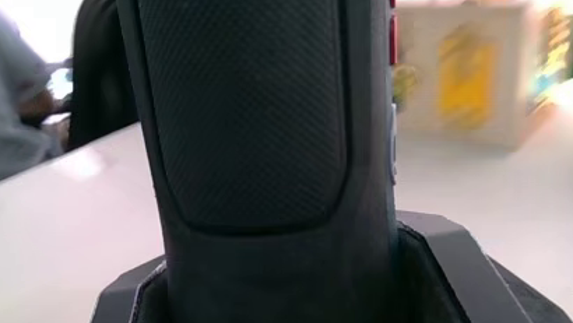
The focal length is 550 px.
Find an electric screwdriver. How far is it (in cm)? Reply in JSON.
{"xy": [255, 7], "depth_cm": 6.0}
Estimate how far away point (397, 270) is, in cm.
7.9
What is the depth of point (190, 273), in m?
0.08
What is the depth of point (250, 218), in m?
0.07
